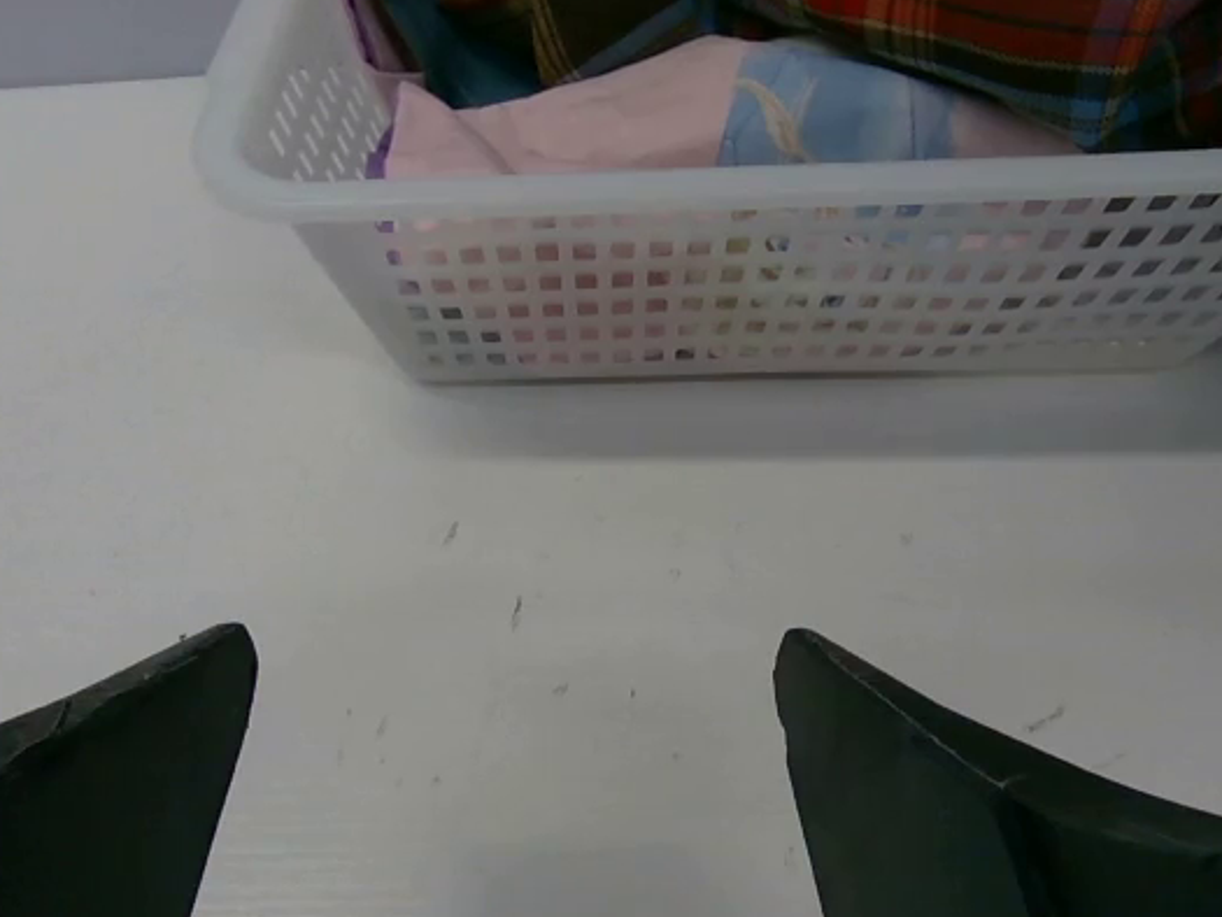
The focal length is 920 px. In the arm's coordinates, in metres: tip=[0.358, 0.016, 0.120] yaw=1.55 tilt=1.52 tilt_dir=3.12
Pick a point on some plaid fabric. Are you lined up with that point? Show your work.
Plaid fabric: pixel (1120, 64)
Spot straight below the gripper: (557, 857)
Gap right in the image ≈ 0.161 m
Gap up in the image ≈ 0.174 m
Image right, in the arm's axes = (cos(yaw), sin(yaw)) = (cos(1.55), sin(1.55)) = (0.021, 1.000)
Image up, in the arm's axes = (-sin(yaw), cos(yaw)) = (-1.000, 0.021)
Move = gap right × image right + gap up × image up = 0.161 × (0.021, 1.000) + 0.174 × (-1.000, 0.021) = (-0.171, 0.165) m
Goal = tip + move = (0.358, 0.016) + (-0.171, 0.165) = (0.187, 0.181) m
Distance to move = √((-0.171)² + 0.165²) = 0.238 m
Lined up (within 0.02 m)? 0.238 ≥ 0.02, so no
